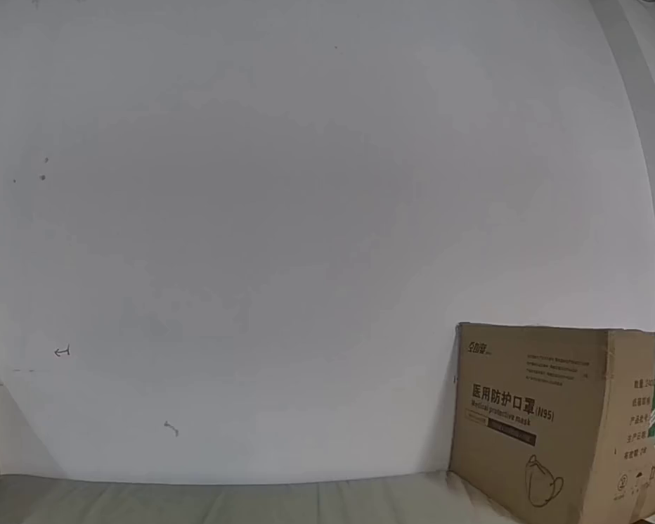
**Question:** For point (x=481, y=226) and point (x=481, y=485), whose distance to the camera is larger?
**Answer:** Point (x=481, y=226).

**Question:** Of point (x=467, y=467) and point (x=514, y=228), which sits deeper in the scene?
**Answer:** Point (x=514, y=228).

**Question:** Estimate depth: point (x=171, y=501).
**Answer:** Around 85.6 cm.

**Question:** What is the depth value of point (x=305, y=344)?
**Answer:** Around 116.8 cm.

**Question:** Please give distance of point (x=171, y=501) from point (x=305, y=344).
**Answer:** Around 59.1 cm.

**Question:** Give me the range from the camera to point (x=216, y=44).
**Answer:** Around 123.8 cm.

